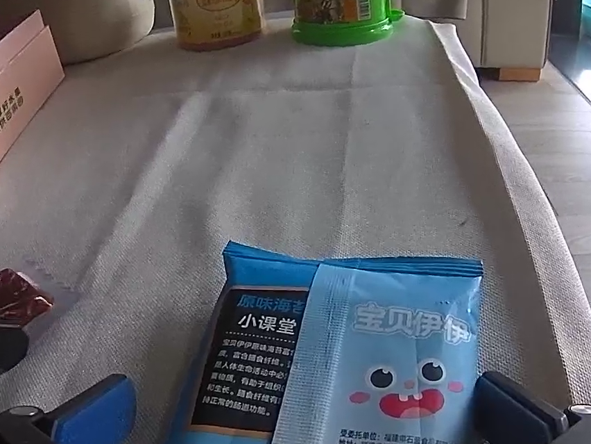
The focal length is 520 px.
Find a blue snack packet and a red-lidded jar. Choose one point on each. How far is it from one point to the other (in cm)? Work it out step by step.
Blue snack packet: pixel (374, 427), depth ~ 12.9 cm
Red-lidded jar: pixel (216, 1), depth ~ 38.3 cm
Gap across the image ~ 26.7 cm
Depth gap = 38.3 - 12.9 = 25.4 cm
Straight-line distance = sqrt(gap across the image**2 + depth gap**2) = sqrt(26.7**2 + 25.4**2) = 36.9 cm
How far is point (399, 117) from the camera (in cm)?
28.6
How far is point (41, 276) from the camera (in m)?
0.214
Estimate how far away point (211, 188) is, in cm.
25.0
